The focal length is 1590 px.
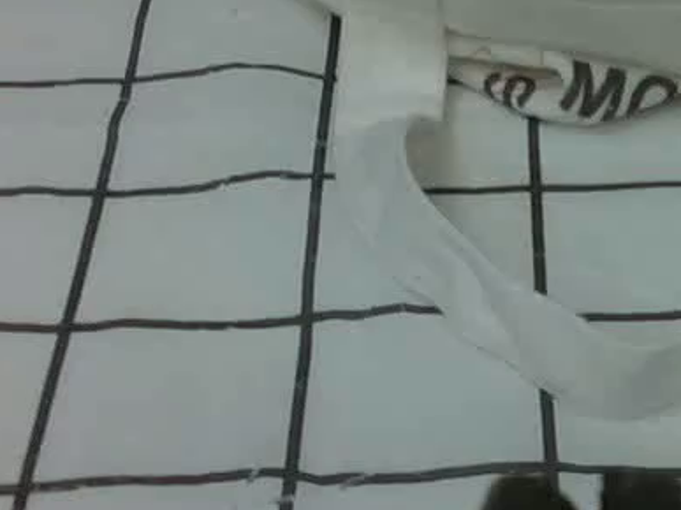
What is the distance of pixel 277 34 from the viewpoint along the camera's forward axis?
15.37 inches

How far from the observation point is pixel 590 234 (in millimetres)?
333

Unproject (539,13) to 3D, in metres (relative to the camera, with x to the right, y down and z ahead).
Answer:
(0.043, -0.052, 0.340)

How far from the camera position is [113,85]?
15.00 inches

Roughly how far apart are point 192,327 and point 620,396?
87 millimetres

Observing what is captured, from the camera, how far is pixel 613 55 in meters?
0.344

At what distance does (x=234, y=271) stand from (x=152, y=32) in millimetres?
88

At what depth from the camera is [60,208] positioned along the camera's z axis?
35.2 cm

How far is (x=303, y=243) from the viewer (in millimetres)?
337

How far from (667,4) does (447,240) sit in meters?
0.068

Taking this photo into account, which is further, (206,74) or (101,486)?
(206,74)

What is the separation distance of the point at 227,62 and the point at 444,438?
0.127 m

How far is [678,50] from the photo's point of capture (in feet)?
1.112

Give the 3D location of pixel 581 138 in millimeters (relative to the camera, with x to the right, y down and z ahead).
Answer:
(54, -27, 356)

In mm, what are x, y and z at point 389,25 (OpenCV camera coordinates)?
(11, -52, 358)

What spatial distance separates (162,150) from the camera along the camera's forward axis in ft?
1.190

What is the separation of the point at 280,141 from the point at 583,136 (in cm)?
6.8

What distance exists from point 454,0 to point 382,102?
0.028 metres

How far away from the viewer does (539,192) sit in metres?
0.345
